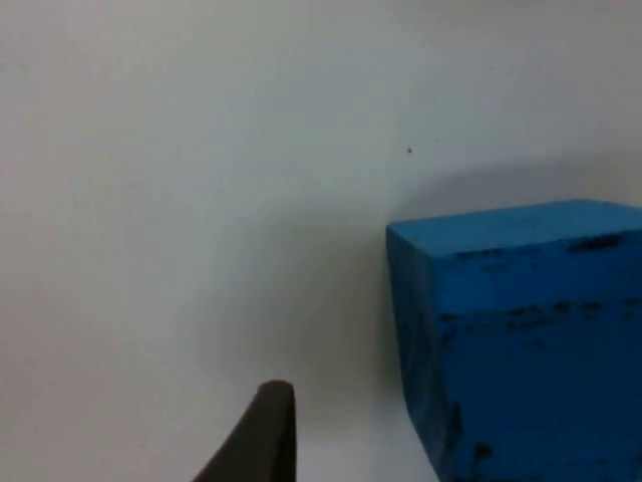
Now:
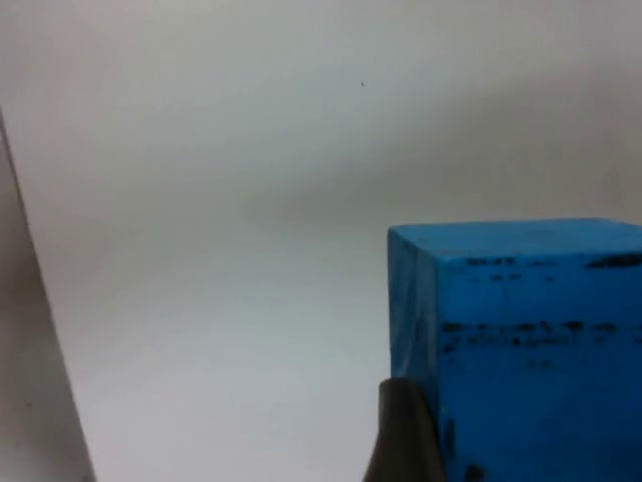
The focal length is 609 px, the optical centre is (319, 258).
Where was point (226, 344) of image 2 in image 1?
out of view
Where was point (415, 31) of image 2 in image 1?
[507, 80]
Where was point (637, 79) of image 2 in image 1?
out of view
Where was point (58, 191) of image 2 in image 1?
out of view
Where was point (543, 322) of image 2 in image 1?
on the gripper
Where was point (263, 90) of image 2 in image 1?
[228, 161]
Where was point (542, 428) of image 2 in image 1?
moved
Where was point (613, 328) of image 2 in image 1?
on the gripper
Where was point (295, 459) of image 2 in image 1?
out of view
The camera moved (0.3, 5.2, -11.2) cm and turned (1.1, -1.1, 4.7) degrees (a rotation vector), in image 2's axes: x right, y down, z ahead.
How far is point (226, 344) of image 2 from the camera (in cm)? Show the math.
In image 1: out of view, so can't triangulate
Depth ~ 27.3 cm
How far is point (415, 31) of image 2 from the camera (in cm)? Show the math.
In image 1: (507, 80)
Lens distortion: small
Corrected for the turn = (507, 80) rotated by (-1.1, 1.1, -4.7) degrees = (504, 76)
Shift in x = 504 - 415 = 89 px
Pixels from centre = 504 - 319 = 185 px
Depth = (focal length * move right - pixels from centre * move ahead) / shift = (609 * 0.3 - 185 * (-11.2)) / 89 = (182.7 - (-2072)) / 89 = 2254.7 / 89 = 25.3 cm
